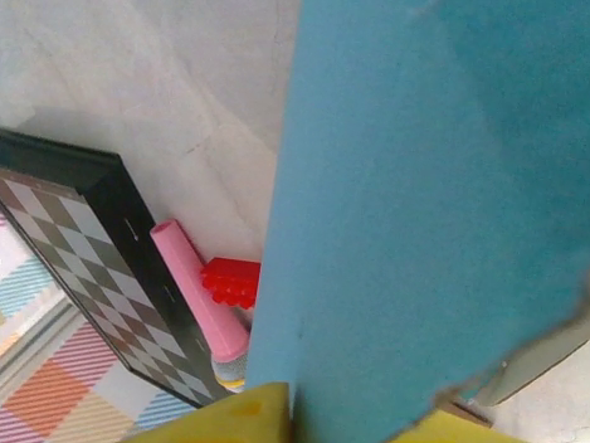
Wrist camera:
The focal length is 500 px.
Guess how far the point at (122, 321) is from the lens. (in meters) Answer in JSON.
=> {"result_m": 0.520}
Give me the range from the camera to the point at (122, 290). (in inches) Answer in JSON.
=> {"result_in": 17.7}
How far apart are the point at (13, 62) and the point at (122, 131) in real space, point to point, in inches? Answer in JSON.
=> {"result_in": 4.1}
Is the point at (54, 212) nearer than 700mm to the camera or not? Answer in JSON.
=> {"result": true}
